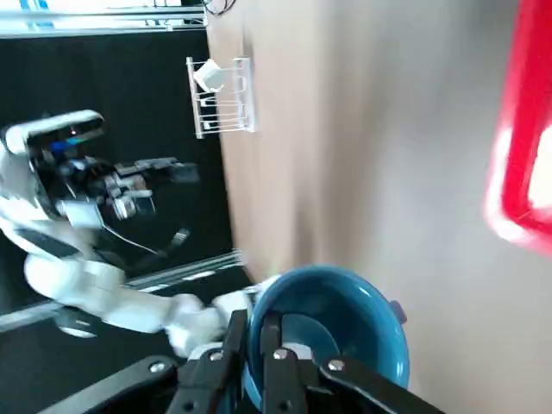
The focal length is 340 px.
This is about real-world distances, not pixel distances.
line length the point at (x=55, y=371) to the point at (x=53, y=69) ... 1.158 metres.
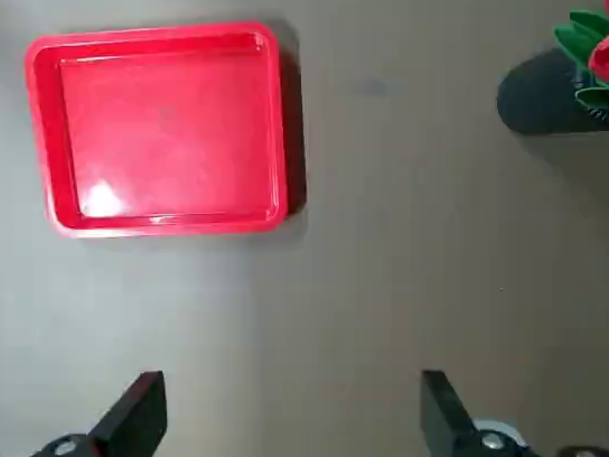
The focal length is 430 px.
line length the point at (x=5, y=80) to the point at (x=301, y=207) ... 0.442 metres.
